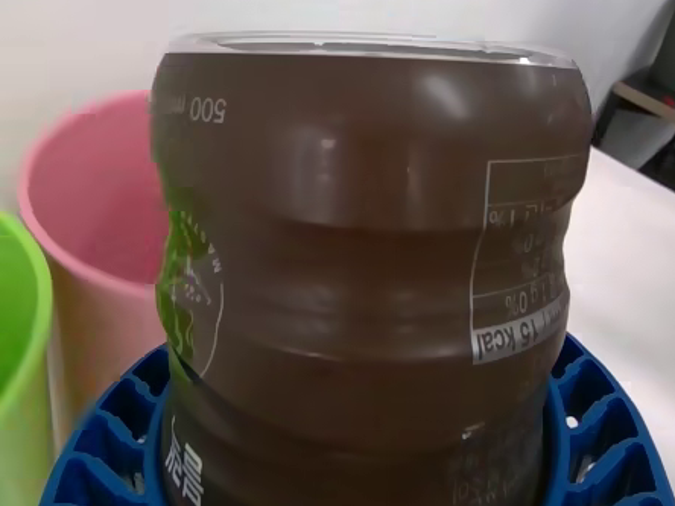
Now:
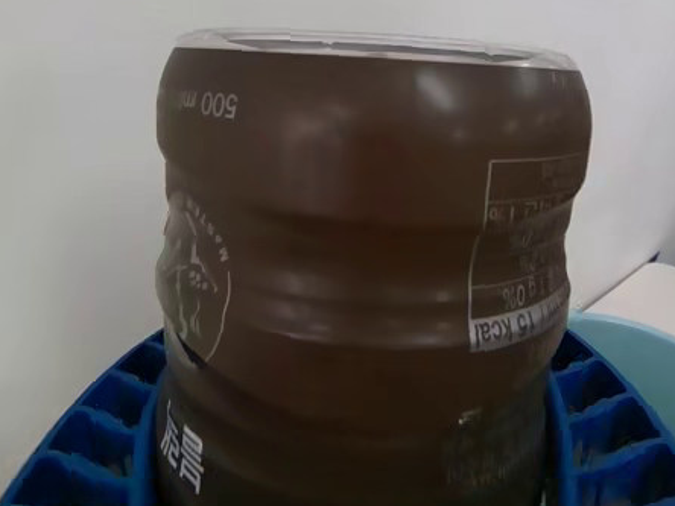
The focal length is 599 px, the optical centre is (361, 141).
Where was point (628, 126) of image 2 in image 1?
out of view
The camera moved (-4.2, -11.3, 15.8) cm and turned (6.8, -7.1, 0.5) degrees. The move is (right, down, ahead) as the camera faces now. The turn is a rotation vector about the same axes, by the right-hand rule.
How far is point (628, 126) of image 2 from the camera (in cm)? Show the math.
Match in image 1: out of view, so can't triangulate
Depth ≈ 52.2 cm
